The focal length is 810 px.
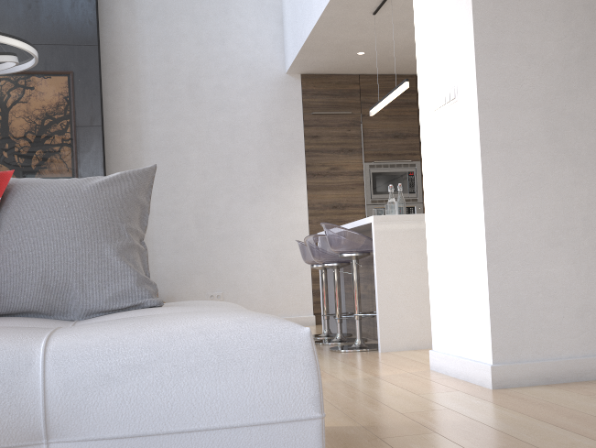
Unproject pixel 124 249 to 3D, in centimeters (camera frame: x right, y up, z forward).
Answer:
(-46, -7, 219)

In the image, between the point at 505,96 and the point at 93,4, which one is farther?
the point at 93,4

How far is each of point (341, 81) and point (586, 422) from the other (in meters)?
6.13

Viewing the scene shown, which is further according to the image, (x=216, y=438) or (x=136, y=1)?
(x=136, y=1)

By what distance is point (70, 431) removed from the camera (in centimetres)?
146

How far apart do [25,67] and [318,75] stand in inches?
124

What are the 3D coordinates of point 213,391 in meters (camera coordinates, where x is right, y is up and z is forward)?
(-0.15, -0.31, 1.50)

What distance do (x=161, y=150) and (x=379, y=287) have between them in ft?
11.7

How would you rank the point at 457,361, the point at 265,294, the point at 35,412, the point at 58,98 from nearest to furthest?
1. the point at 35,412
2. the point at 457,361
3. the point at 58,98
4. the point at 265,294

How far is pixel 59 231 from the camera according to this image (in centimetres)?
216

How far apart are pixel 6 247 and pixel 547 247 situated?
2144 mm

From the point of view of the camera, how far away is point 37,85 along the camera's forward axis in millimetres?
7399

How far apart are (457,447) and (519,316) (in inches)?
46.4

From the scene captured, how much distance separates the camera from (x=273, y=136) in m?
8.05

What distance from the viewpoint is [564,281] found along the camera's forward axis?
3.33 meters

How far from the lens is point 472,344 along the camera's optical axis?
345 cm

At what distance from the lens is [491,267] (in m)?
3.28

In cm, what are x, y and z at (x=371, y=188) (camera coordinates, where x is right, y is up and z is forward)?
(74, 36, 819)

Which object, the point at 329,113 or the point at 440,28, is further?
the point at 329,113

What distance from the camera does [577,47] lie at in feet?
11.2

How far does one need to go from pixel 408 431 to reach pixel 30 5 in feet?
20.4

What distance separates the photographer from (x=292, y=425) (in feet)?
4.99

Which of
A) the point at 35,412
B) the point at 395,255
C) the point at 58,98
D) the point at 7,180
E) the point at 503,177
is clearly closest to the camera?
the point at 35,412
